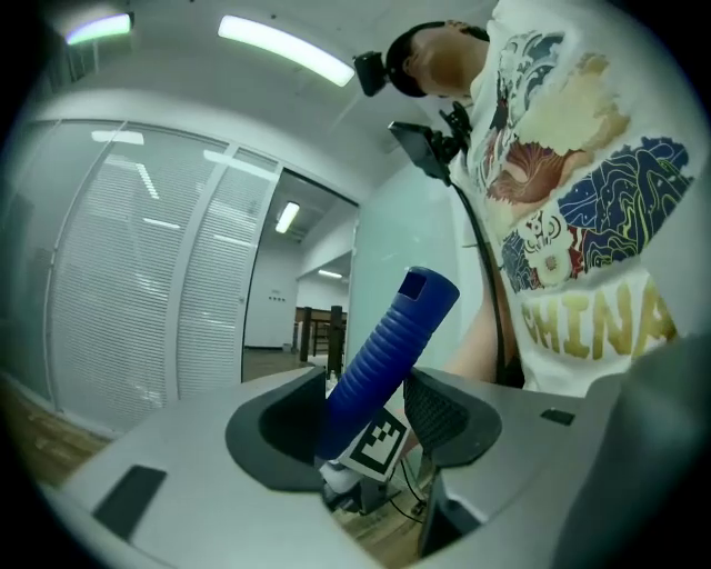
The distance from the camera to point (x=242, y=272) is 1.079 metres.
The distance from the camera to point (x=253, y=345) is 4.241 metres.
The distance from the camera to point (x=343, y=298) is 5.926 metres.
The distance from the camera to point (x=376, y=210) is 1.599 metres.
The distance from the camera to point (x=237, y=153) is 1.054 metres.
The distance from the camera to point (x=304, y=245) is 5.000 metres.
